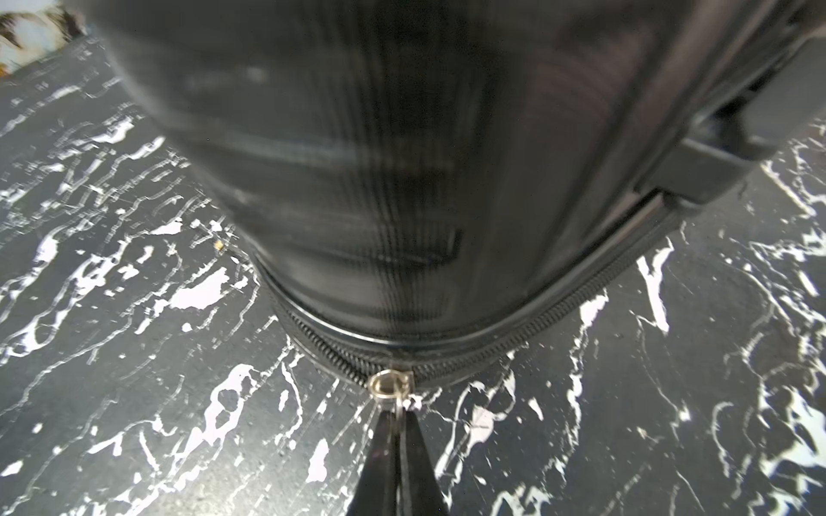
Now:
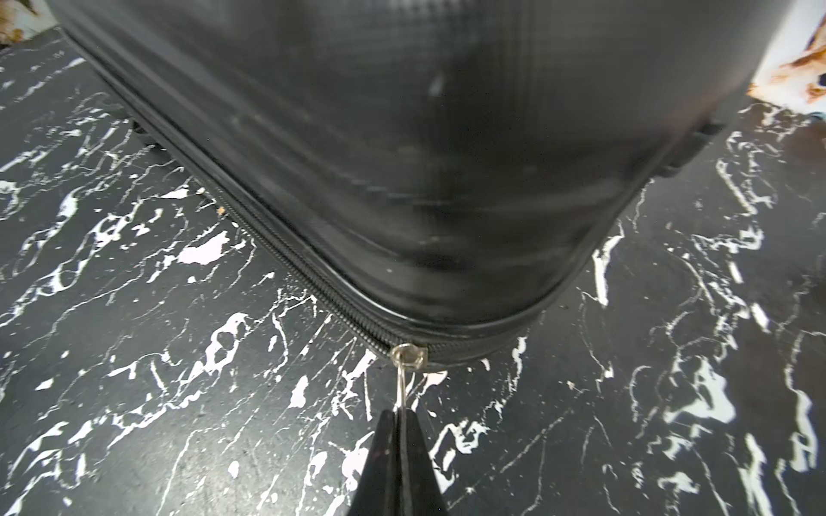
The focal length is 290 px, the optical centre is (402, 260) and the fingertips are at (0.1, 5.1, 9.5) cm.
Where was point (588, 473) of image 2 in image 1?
out of view
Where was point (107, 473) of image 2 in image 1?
out of view
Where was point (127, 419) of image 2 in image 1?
[111, 508]
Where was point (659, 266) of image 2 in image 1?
[720, 281]
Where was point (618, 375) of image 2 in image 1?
[696, 417]
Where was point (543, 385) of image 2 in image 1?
[610, 435]
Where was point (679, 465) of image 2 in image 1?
out of view
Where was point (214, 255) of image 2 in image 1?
[212, 297]
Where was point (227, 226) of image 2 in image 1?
[226, 262]
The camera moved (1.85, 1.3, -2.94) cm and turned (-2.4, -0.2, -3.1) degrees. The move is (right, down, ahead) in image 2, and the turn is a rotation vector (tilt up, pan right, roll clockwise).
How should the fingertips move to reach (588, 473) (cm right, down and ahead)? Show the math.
In image 1: out of view, so can't triangulate
Estimated depth ≈ 18.0 cm
Right of the camera ≈ 11.6 cm
Down from the camera ≈ 12.4 cm
Offset = (right, down, depth) - fingertips = (11.6, 12.4, 18.0) - (0.1, 5.1, 9.5) = (11.5, 7.3, 8.5) cm
If I closed now, would that point be between the fingertips? no
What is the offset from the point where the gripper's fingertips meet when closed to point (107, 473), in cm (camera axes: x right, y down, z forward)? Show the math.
In image 1: out of view, so can't triangulate
Estimated depth ≈ 18.3 cm
Right of the camera ≈ -18.7 cm
Down from the camera ≈ 12.6 cm
Offset = (right, down, depth) - fingertips = (-18.7, 12.6, 18.3) - (0.1, 5.1, 9.5) = (-18.8, 7.5, 8.8) cm
If I closed now, would that point be between the fingertips? no
